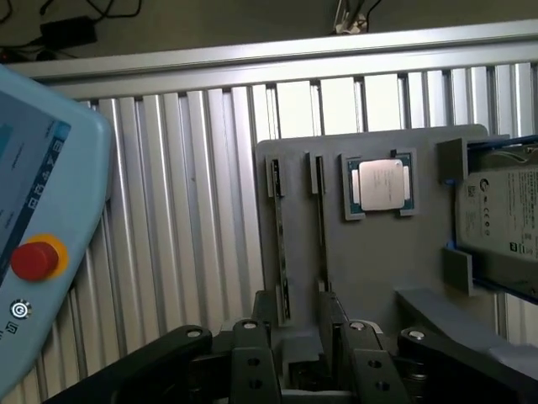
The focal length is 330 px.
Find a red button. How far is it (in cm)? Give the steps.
Position in the image: (34, 260)
Edge pixels: (34, 242), (34, 280)
Apparent span = 280 − 242 = 38 px
Real span ≈ 2.9 cm
Distance from the camera = focal length × real span / apparent span = 330 × 2.9 / 38 = 25.2 cm
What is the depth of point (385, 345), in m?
0.10
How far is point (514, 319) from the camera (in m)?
0.31
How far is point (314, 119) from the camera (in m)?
0.30
